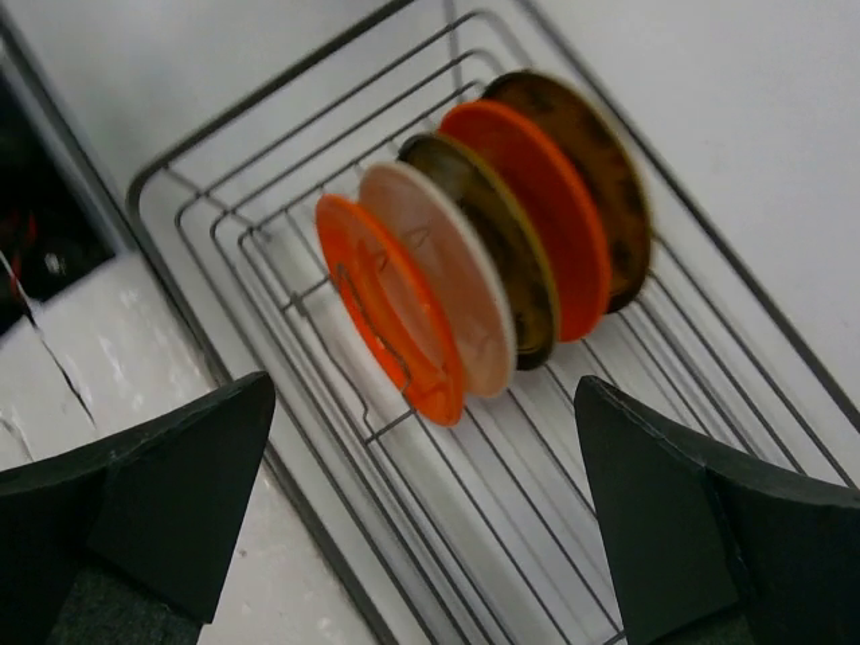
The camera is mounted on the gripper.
How far should you strafe to line up with the dish rack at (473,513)? Answer in cm.
2.7 cm to the right.
how far is the orange plate at (393,305) away from the gripper tips
Answer in cm.
15.1 cm.
How deep is the dish rack relative to the fingertips, in the gripper's pointing direction? Answer in cm.
4.9 cm.
